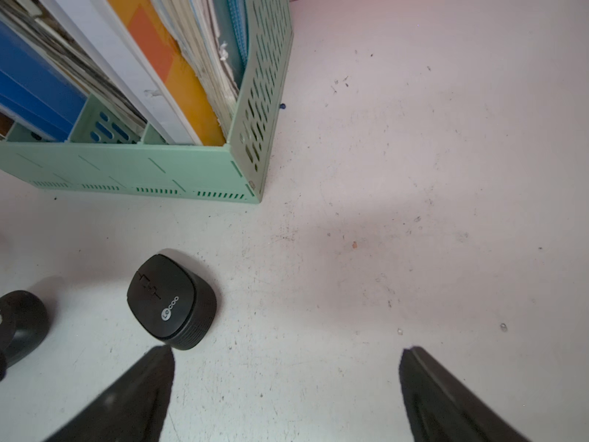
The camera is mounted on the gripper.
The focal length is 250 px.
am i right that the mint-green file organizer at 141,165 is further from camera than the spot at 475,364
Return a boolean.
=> True
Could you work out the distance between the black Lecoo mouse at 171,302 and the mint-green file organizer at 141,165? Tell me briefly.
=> Just about 5 in.
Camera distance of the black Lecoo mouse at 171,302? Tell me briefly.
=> Roughly 9 in from the viewpoint.
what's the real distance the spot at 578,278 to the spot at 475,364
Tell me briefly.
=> Around 4 in.
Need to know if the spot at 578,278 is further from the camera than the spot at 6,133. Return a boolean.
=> False
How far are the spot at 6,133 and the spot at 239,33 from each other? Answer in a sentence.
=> I'd say 11 in.
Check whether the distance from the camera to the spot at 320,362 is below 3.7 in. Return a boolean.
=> False
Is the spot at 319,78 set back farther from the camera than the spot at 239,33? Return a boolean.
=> True
